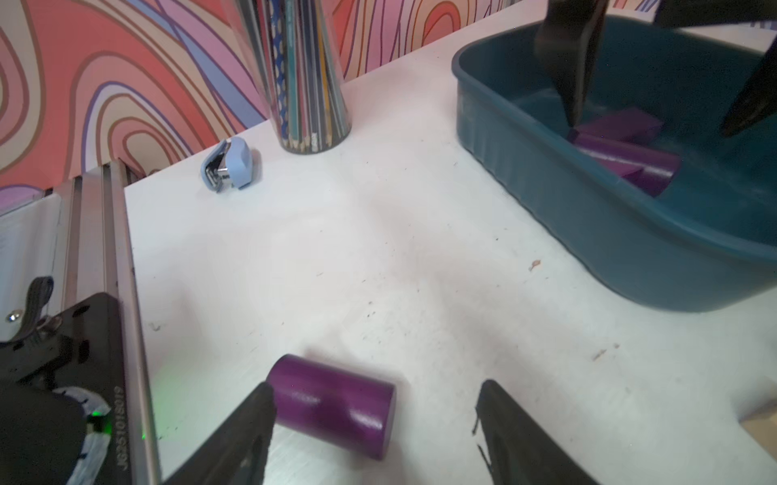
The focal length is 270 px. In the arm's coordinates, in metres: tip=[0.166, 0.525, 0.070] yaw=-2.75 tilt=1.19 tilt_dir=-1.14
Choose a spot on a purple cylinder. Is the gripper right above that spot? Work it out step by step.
Purple cylinder: at (332, 404)
Going straight down, the gripper lands at: (385, 417)
Offset right in the image ≈ -0.024 m
Offset up in the image ≈ 0.005 m
Image right, in the arm's axes = (cos(yaw), sin(yaw)) = (cos(-2.75), sin(-2.75)) = (-0.924, -0.382)
Image up, in the arm's axes = (-sin(yaw), cos(yaw)) = (0.382, -0.924)
Move = offset right * image right + offset up * image up = -0.024 * (-0.924, -0.382) + 0.005 * (0.382, -0.924) = (0.024, 0.005) m
New position = tip + move = (0.166, 0.525) + (0.024, 0.005) = (0.190, 0.530) m
Distance to move = sqrt(0.024^2 + 0.005^2) = 0.025 m
Lined up (within 0.02 m)? 0.025 >= 0.02, so no
